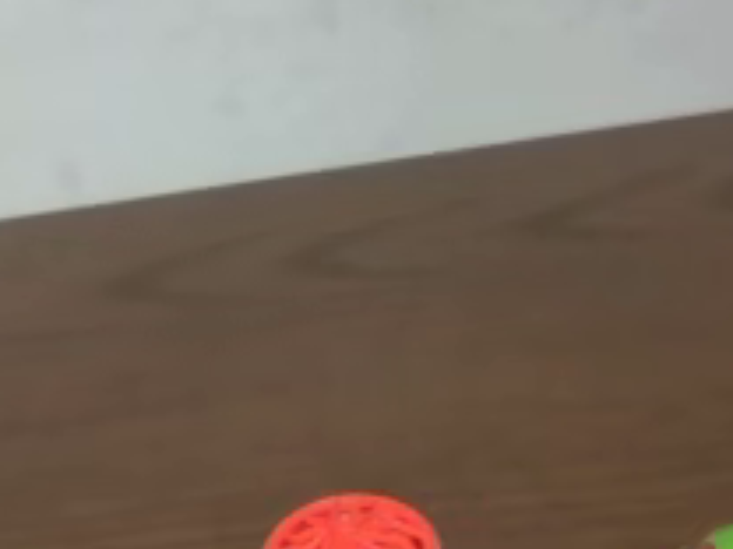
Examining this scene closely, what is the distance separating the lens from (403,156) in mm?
616

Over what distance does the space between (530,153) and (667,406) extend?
0.754 ft

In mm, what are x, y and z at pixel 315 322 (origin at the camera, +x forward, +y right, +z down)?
(480, -22, 20)

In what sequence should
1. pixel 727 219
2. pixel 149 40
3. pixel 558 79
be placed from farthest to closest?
pixel 558 79 > pixel 149 40 > pixel 727 219

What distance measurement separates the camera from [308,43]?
58.1cm

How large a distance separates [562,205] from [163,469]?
247 millimetres

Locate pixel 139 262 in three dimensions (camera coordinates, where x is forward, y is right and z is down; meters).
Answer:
(0.543, -0.108, -0.005)

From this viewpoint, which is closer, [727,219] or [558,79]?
[727,219]

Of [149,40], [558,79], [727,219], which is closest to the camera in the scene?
[727,219]

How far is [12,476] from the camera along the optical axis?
1.329 ft

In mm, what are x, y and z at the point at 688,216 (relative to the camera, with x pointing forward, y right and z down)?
(532, 147, -26)

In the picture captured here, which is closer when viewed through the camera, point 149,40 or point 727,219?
point 727,219

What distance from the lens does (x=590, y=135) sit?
24.57 inches

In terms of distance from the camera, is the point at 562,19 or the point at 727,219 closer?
the point at 727,219

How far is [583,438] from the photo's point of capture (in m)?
0.397

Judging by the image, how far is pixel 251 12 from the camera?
1.869 feet

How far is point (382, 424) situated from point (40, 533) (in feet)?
0.410

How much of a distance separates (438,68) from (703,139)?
0.143 m

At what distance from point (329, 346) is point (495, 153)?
0.638ft

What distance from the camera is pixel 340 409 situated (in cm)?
42.4

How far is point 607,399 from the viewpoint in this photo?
0.415m

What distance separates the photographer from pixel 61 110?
57.7 cm

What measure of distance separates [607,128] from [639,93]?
0.024m
